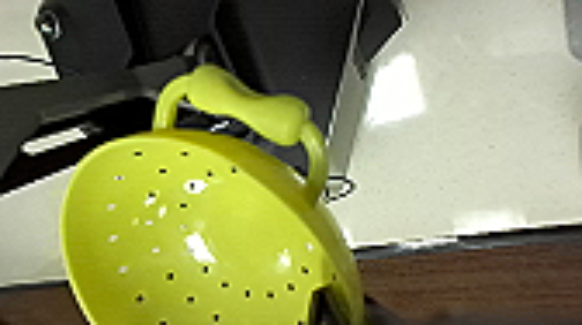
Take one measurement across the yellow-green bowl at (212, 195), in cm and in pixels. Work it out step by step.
True span ≈ 11.4 cm
Edges: (67, 195), (320, 195)
Span in the image = 320 - 67 = 253 px
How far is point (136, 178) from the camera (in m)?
0.15
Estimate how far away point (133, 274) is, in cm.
15.6
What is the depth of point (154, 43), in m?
0.58
